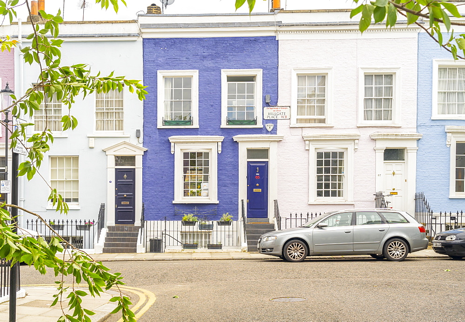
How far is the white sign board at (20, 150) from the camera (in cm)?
706.1
